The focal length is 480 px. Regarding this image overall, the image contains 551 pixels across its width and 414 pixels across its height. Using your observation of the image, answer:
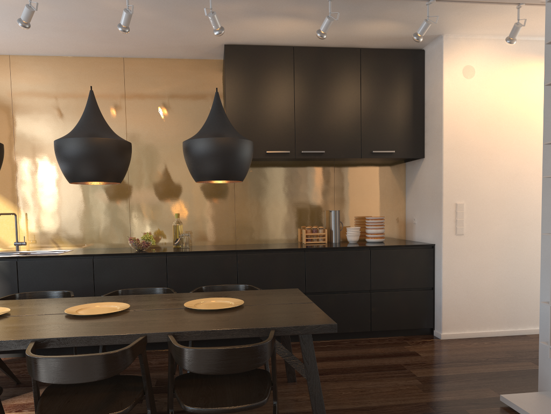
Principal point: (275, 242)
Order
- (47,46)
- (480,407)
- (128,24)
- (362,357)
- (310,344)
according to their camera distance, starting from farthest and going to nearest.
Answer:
(47,46)
(362,357)
(128,24)
(480,407)
(310,344)

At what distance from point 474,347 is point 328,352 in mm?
1299

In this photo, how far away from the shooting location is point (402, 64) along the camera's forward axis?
4.64m

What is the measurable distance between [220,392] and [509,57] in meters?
4.04

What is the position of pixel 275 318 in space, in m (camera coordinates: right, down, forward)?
(0.00, 0.39, 2.47)

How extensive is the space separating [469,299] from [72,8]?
165 inches

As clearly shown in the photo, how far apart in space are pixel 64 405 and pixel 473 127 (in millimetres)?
3994

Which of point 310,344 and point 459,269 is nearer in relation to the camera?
point 310,344

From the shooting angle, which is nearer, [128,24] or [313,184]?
[128,24]

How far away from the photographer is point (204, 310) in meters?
2.72

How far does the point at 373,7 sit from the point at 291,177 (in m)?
1.86

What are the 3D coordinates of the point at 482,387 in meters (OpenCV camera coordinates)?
(1.43, 0.99, 3.27)

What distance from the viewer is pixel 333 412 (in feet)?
9.57

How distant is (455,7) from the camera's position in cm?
372

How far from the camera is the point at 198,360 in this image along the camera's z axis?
6.54 feet

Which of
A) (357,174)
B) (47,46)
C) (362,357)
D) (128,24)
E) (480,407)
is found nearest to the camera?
(480,407)

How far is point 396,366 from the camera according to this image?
12.2 ft

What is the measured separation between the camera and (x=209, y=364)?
2.00 metres

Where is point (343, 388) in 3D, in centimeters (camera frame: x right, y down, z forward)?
(47, 101, 329)

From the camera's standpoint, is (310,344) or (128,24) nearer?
(310,344)

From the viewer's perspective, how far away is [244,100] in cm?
447

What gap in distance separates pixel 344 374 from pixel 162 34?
3241 mm

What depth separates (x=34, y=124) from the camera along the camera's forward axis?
4.68 meters
